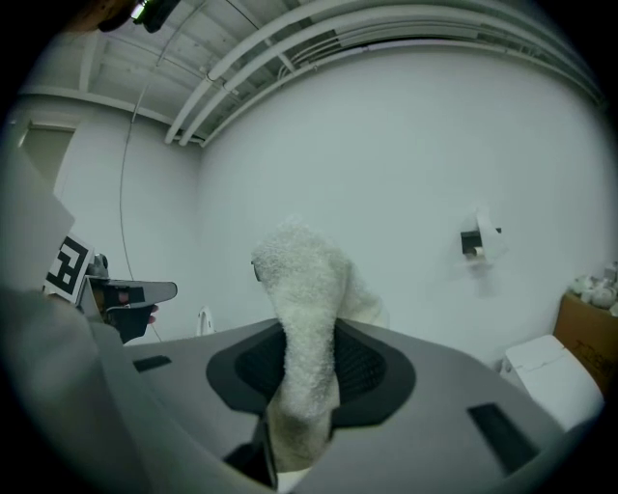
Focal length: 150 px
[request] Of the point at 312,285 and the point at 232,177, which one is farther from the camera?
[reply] the point at 232,177
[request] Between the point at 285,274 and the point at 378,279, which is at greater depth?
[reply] the point at 378,279
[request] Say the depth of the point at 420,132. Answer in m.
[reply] 0.52 m
